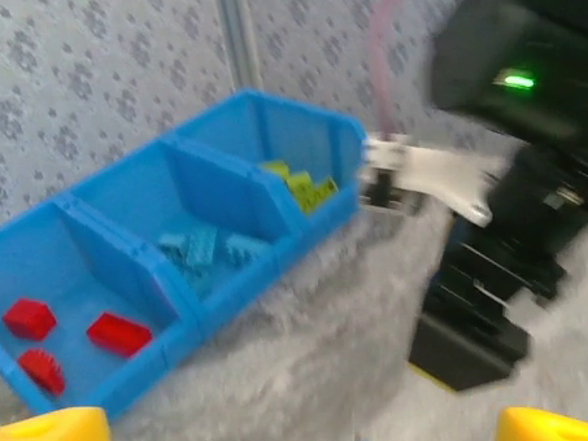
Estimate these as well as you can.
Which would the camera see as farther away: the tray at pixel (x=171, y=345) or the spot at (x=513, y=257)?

The tray at pixel (x=171, y=345).

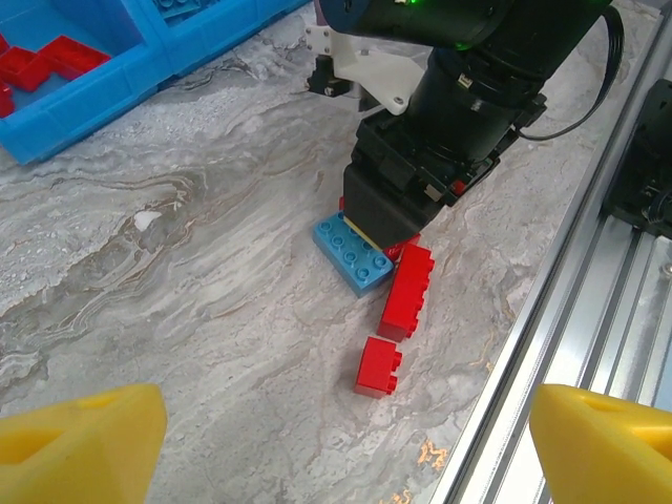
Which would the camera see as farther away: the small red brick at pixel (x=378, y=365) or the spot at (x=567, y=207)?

The spot at (x=567, y=207).

